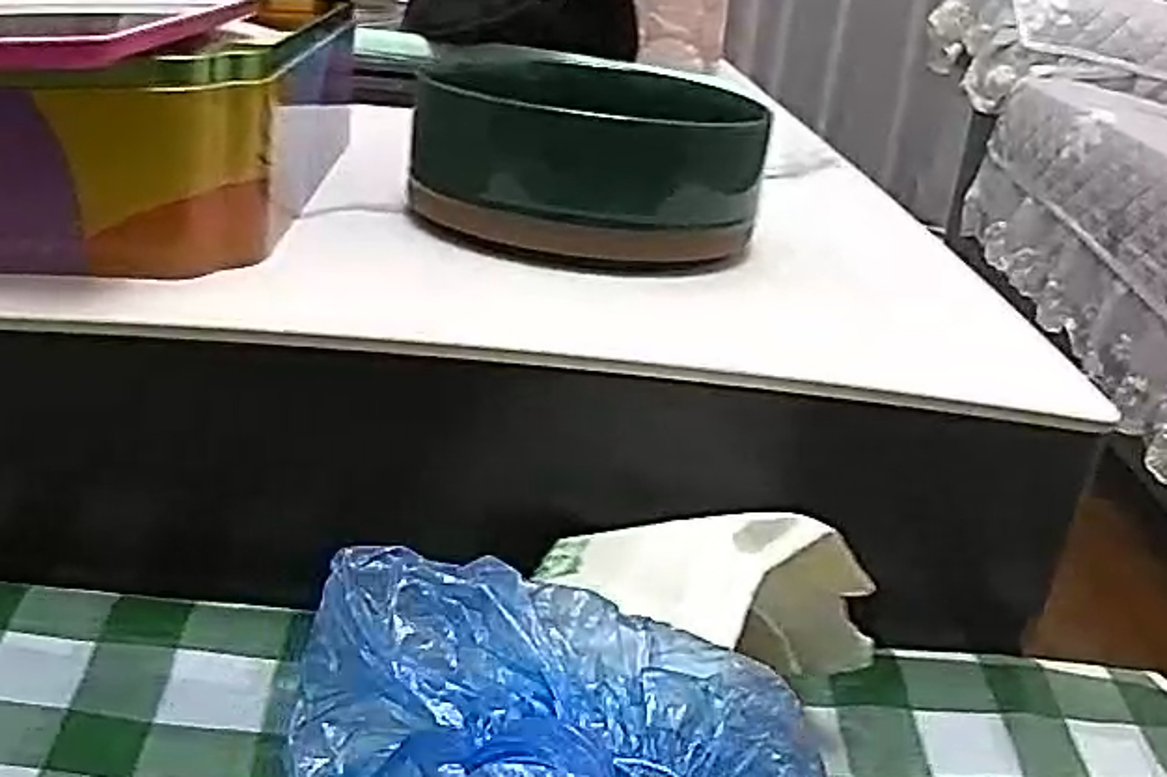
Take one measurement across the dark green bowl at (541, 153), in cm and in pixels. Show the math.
Physical span ≈ 13.2 cm
Edges: (412, 132), (760, 185)
Apparent span = √((760 − 412)² + (185 − 132)²) = 352 px
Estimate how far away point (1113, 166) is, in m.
1.207
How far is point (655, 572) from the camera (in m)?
0.293
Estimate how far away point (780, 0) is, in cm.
197.1
